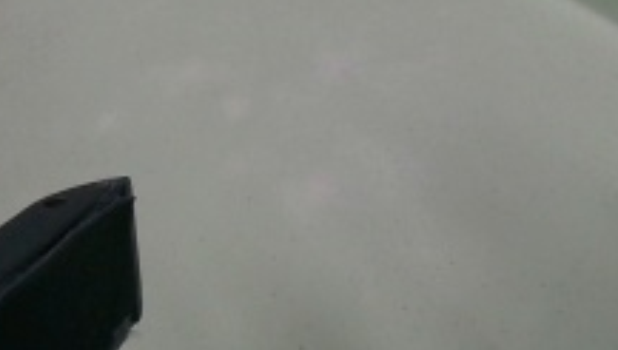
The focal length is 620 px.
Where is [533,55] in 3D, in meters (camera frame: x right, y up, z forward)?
(0.074, 0.039, 0.194)

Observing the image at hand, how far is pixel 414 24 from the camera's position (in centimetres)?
21.3

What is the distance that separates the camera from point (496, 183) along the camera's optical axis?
169 millimetres

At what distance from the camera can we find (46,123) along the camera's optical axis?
21.8cm

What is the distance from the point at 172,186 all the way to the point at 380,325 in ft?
0.255

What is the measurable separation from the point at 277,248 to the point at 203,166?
0.130 feet

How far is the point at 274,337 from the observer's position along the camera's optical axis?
15.6 cm

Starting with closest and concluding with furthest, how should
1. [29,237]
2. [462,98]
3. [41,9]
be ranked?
[29,237]
[462,98]
[41,9]

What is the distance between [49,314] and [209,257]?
10.2cm

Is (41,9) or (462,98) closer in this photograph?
(462,98)

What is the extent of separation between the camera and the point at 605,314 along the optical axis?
14.2cm

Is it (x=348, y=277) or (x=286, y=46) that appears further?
(x=286, y=46)

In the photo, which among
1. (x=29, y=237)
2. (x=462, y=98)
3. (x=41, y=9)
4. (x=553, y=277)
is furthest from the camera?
(x=41, y=9)

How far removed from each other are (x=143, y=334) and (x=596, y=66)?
15.4 cm

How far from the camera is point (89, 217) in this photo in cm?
8.1

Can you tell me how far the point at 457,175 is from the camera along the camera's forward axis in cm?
17.3

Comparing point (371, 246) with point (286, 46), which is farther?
point (286, 46)

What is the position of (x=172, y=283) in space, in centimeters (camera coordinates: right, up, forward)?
(-3.6, -2.9, 17.1)

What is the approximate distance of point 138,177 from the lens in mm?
196

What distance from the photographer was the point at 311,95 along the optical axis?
20.3 cm

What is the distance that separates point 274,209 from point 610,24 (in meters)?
0.126

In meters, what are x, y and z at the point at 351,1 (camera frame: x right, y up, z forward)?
(0.016, 0.064, 0.227)

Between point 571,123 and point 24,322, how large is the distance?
0.155 meters
